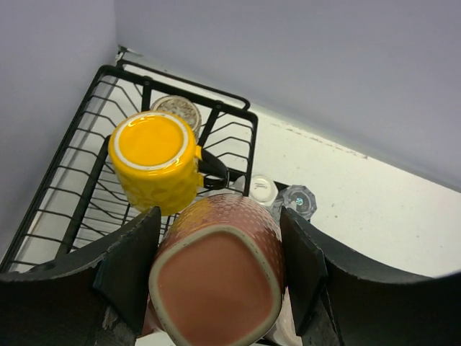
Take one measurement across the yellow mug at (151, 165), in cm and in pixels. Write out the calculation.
Physical size ~ 8.2 cm
Opposite edges: (120, 182), (195, 142)
Size in the image = sqrt((195 - 120)**2 + (182 - 142)**2) = 85 px
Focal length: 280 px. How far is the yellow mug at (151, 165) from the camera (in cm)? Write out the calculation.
Distance from the camera = focal length * physical size / size in the image = 280 * 8.2 / 85 = 27.0 cm
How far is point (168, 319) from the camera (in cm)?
10.1
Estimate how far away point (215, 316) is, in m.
0.101
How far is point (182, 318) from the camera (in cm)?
10.1
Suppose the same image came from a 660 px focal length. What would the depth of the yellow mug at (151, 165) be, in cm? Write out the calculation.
Distance from the camera = focal length * physical size / size in the image = 660 * 8.2 / 85 = 63.7 cm
